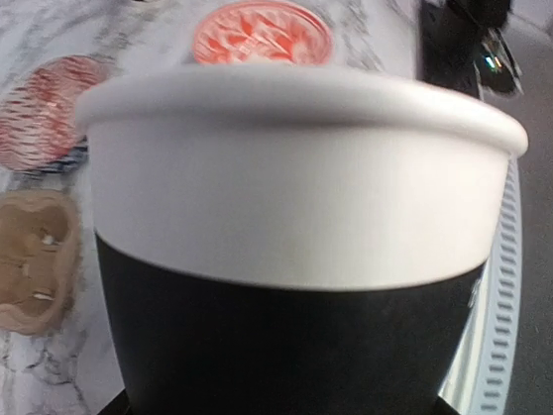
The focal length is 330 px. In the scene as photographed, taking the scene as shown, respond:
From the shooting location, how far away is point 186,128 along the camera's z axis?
0.040m

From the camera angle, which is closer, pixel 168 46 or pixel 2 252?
pixel 2 252

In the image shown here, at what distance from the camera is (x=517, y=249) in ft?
0.818

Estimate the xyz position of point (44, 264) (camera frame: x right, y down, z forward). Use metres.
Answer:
(-0.188, 0.046, 0.224)

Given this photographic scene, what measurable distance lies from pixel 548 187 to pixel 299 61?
291 mm

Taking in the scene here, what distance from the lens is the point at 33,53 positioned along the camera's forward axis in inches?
12.64

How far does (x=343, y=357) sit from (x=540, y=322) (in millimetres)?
301

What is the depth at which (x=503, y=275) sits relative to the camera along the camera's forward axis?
23.9 centimetres

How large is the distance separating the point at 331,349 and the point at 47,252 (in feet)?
0.882

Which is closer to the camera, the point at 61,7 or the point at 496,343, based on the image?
the point at 496,343

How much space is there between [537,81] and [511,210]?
0.234 meters

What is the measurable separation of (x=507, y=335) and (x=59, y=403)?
0.361 metres

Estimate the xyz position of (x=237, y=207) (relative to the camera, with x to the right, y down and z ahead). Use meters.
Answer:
(-0.005, 0.000, 0.041)

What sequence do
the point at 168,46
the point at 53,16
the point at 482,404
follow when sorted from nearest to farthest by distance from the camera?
the point at 482,404 → the point at 168,46 → the point at 53,16

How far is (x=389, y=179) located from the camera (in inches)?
1.61

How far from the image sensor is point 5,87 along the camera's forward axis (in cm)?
30.0

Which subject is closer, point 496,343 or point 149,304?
point 149,304

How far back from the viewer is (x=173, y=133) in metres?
0.040

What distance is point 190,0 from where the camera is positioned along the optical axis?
1.163 ft

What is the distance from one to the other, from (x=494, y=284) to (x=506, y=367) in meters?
0.073

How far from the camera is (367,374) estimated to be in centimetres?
4.5

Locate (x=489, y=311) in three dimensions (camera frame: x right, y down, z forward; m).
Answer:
(0.175, 0.085, 0.228)

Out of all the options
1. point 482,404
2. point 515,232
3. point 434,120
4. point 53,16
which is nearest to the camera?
point 434,120
